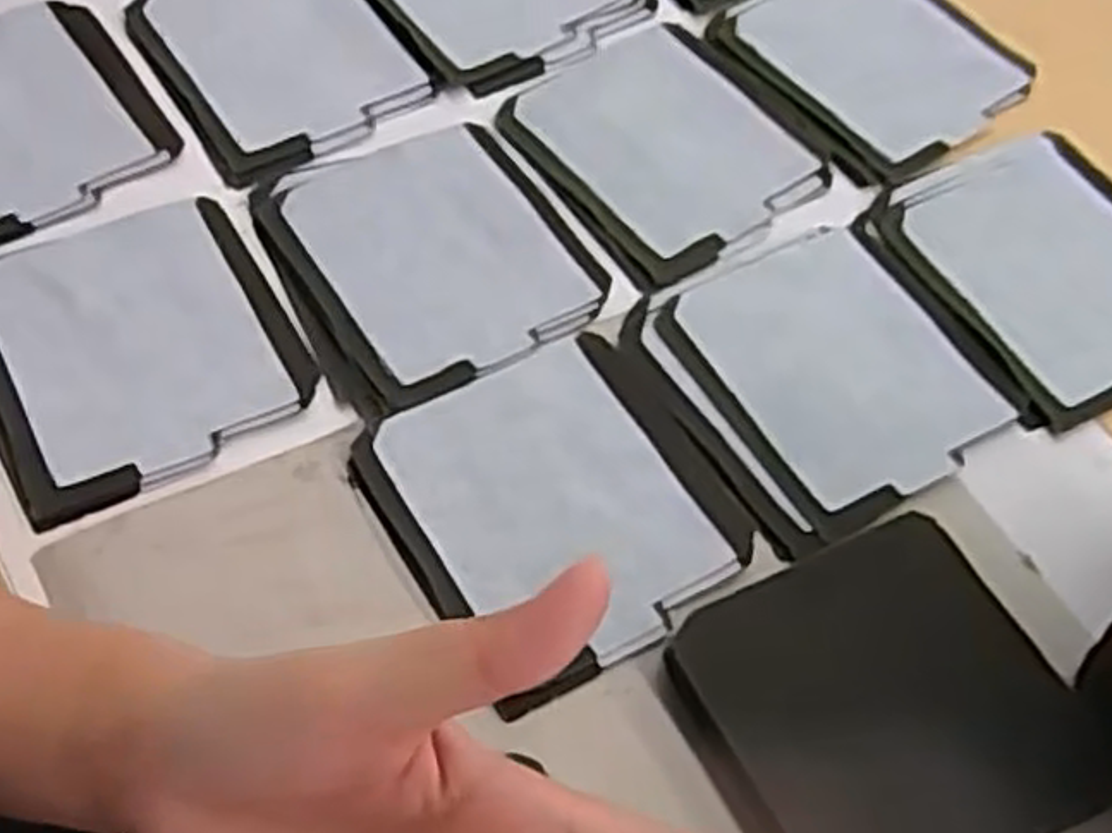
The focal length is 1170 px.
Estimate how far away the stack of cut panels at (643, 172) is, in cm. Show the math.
Opposite edges: (584, 57), (749, 239)
Physical size ~ 12.4 cm
Size in the image = sqrt((749 - 584)**2 + (239 - 57)**2) = 246 px
Distance from the camera = focal length * physical size / size in the image = 1170 * 12.4 / 246 = 59.0 cm
